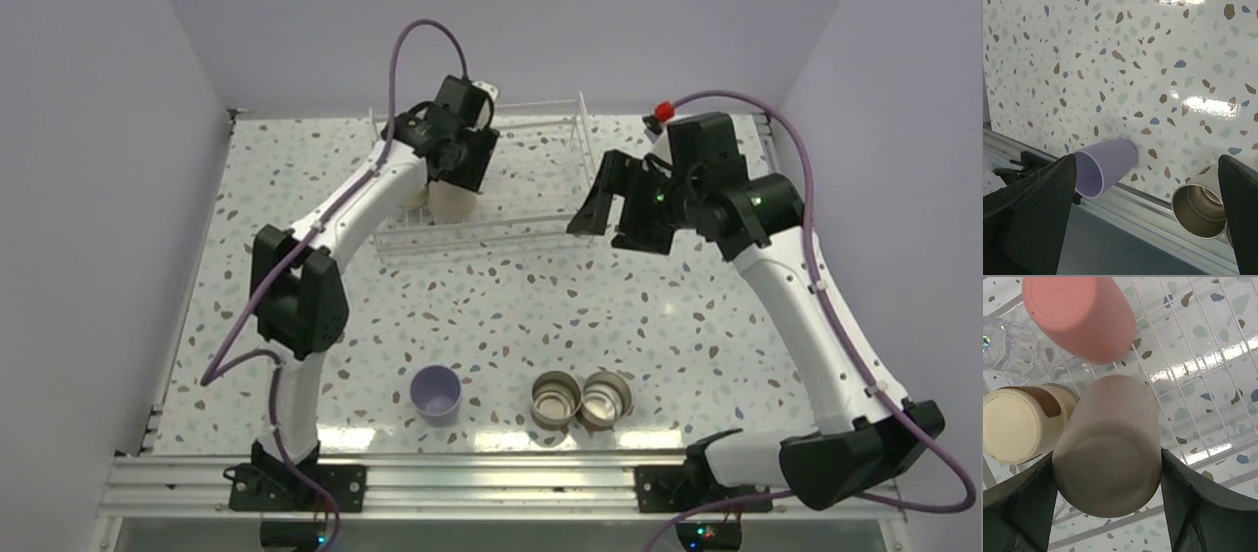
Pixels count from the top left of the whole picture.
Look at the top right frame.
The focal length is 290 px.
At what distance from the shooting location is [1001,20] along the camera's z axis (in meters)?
0.652

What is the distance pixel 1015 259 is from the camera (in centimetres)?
8.7

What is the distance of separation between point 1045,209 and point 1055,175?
15mm

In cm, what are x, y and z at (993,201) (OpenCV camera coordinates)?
(-3.8, 1.9, 9.2)

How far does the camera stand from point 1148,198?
52.3 cm

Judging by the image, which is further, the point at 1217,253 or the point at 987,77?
the point at 987,77

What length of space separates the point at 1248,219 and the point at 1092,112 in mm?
471

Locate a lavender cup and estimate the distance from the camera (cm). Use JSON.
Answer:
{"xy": [1102, 167], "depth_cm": 42.9}

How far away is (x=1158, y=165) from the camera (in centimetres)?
49.1

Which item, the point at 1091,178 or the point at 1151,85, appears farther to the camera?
the point at 1091,178

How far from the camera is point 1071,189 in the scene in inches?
5.70

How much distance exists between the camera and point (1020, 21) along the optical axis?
0.611 meters

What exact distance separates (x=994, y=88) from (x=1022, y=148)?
16.4cm

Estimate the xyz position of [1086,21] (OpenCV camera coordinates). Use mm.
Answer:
(-59, -200, 503)

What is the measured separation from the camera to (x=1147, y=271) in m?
0.575

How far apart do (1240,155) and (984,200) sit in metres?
0.366

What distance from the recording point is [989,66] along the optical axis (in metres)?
0.733
